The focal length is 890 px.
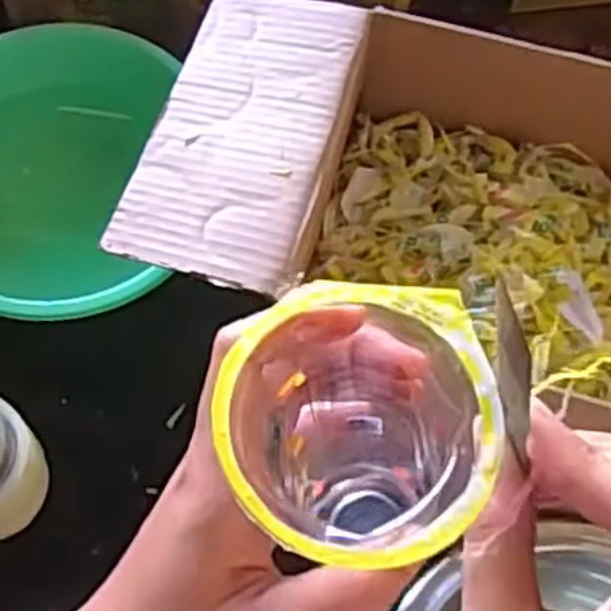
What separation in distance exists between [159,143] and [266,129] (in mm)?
72

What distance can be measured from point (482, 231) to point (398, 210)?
0.205ft

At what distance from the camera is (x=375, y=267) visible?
0.645 metres

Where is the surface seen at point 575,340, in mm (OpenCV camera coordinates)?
(174, 20, 621)

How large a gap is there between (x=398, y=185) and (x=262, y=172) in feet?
0.480

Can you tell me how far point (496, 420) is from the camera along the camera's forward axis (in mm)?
239

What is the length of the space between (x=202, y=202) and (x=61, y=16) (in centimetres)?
25.8

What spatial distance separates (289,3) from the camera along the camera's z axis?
0.624 metres

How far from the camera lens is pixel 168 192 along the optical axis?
1.835 ft

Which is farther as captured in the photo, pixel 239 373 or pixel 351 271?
pixel 351 271

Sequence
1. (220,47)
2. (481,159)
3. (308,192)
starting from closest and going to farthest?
(308,192) → (220,47) → (481,159)

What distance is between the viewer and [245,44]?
2.000ft

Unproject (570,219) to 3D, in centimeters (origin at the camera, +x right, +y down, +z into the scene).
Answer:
(18.5, -6.3, 66.0)

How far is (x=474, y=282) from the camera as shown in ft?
2.045

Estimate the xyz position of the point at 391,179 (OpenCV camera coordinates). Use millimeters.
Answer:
(64, -95, 674)

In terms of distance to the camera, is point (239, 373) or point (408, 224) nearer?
point (239, 373)

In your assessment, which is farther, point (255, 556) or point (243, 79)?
point (243, 79)

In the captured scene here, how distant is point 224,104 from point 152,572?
15.76 inches

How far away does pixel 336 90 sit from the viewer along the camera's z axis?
0.588m

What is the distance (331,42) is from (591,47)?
29.4 cm

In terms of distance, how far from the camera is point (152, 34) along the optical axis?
0.714 metres

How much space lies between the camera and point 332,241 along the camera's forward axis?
670 mm

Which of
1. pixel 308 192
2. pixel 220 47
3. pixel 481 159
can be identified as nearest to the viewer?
pixel 308 192
